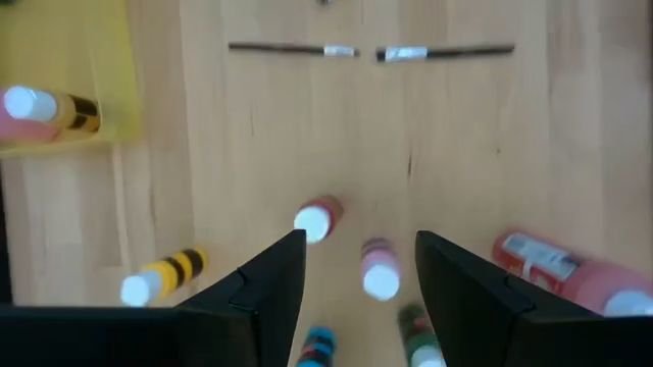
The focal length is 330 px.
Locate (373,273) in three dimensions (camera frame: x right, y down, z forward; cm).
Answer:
(3.4, 6.6, 25.2)

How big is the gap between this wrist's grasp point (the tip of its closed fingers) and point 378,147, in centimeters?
24.4

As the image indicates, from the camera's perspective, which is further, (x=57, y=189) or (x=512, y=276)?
(x=57, y=189)

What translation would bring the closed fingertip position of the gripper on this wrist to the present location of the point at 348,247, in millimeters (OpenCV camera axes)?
(10, 45, 241)

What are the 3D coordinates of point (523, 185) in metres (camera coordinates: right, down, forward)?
(0.195, -0.002, 0.329)

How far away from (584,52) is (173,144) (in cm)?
43.2

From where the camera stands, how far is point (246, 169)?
0.36 m

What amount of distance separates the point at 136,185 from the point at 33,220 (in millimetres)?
141

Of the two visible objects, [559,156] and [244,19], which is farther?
[244,19]

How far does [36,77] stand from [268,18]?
0.28 m

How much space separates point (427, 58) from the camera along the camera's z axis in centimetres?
33.2

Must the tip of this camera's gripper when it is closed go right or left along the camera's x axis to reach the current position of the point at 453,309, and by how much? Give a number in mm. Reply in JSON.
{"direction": "right", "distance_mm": 20}

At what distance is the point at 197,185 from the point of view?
0.37m

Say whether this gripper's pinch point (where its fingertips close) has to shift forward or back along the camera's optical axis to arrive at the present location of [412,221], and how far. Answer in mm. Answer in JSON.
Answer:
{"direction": "forward", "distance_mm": 233}

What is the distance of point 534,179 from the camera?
327 millimetres

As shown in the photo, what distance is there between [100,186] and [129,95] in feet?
0.37

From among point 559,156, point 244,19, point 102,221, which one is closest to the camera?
point 559,156

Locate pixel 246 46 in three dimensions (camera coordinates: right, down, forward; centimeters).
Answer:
(-8.9, -15.1, 35.3)

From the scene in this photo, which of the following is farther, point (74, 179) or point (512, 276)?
point (74, 179)

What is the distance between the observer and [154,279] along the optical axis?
28.5 cm

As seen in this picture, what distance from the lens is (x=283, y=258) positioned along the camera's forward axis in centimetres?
8.1

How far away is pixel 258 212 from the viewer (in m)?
0.36

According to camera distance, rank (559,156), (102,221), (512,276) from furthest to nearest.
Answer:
(102,221), (559,156), (512,276)

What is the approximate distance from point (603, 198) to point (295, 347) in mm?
351

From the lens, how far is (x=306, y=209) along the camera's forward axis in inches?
10.12

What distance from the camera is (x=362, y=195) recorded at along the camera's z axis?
34.7 centimetres

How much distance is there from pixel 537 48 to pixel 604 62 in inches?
2.52
